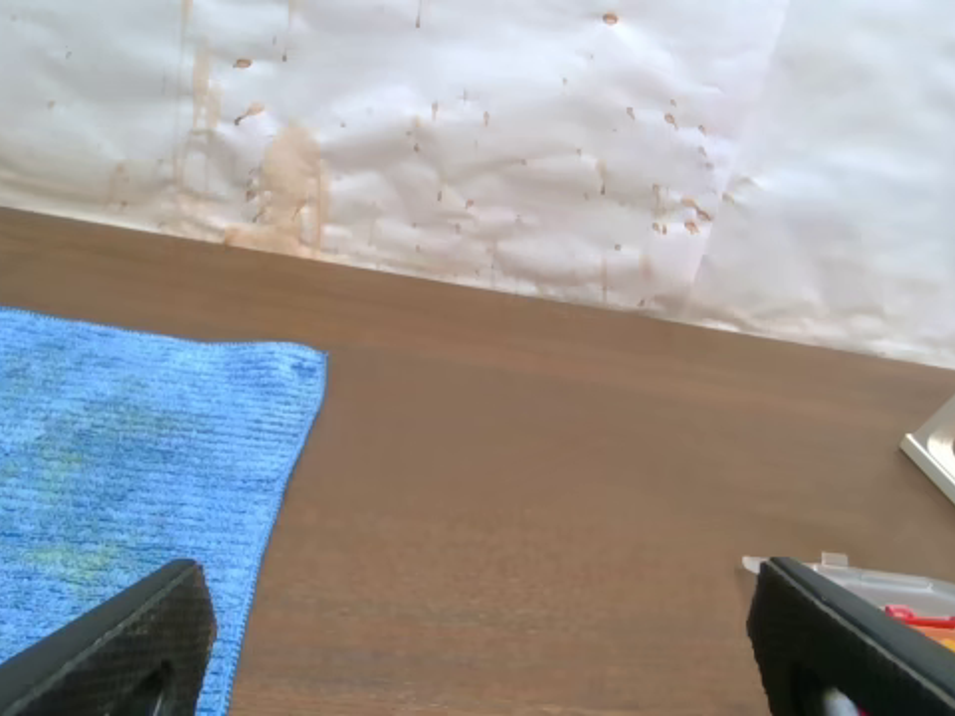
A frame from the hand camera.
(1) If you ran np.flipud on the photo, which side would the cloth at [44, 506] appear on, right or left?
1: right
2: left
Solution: 2
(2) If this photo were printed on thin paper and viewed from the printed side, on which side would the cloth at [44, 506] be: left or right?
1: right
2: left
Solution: 2
